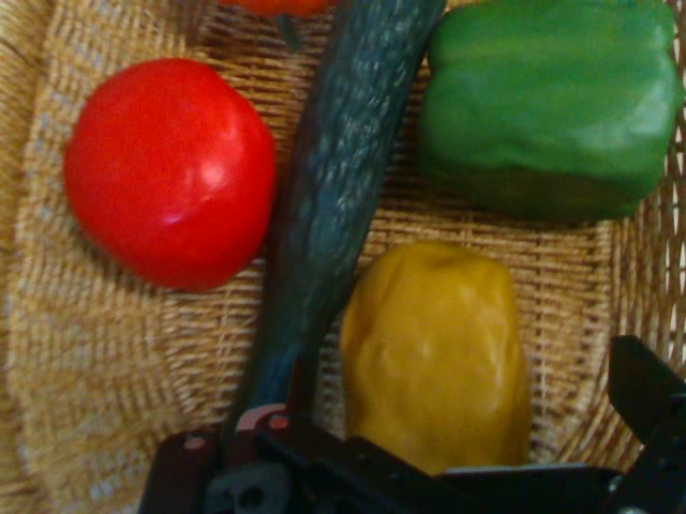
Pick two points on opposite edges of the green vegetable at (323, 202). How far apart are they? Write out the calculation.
Actual size ≈ 3.1 cm
Edge pixels: (284, 189), (371, 218)
Size in pixels = √((371 - 284)² + (218 - 189)²) = 92 px
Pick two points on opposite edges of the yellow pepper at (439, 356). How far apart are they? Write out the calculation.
Actual size ≈ 5.4 cm
Edge pixels: (343, 364), (521, 350)
Size in pixels = √((521 - 343)² + (364 - 350)²) = 179 px
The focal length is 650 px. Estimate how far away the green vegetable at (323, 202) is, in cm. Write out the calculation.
Distance = focal length · actual size / size in pixels = 650 · 3.1 / 92 = 21.9 cm
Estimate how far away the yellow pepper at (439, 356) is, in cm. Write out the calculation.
Distance = focal length · actual size / size in pixels = 650 · 5.4 / 179 = 19.6 cm
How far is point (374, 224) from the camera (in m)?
0.253
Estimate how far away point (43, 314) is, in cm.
23.0
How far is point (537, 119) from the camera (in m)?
0.193
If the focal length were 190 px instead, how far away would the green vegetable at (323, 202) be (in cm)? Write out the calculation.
Distance = focal length · actual size / size in pixels = 190 · 3.1 / 92 = 6.4 cm
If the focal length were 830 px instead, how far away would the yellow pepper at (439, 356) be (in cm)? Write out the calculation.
Distance = focal length · actual size / size in pixels = 830 · 5.4 / 179 = 25.0 cm
